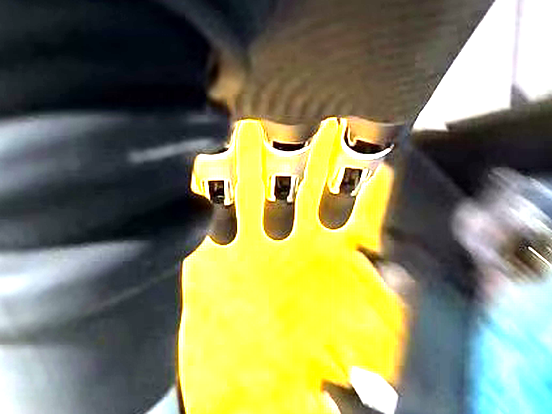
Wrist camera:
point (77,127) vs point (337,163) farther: point (337,163)
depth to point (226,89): 6.6 centimeters
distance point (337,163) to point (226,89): 9.0 centimeters
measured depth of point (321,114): 8.5 centimeters
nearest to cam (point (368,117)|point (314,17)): point (314,17)
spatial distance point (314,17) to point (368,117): 3.2 centimeters
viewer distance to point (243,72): 6.7 centimeters
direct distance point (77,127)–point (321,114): 5.2 centimeters
